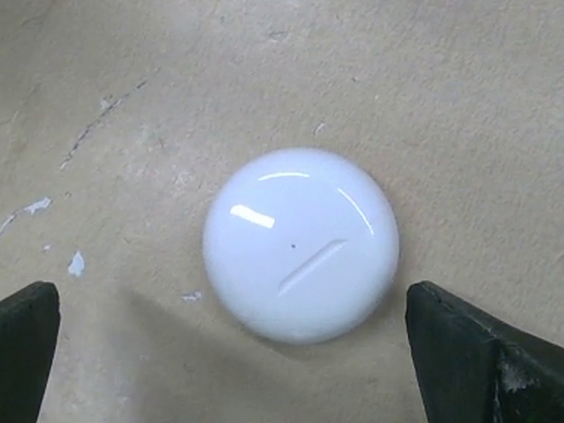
The depth of pixel 147,233 is 169 mm.
Pixel 467,290 appears at a camera distance of 157 mm.
The direct distance between pixel 272,95 and pixel 297,357 works out to 73 mm.
The Euclidean distance from pixel 147,233 to pixel 249,138 measures 40 mm.
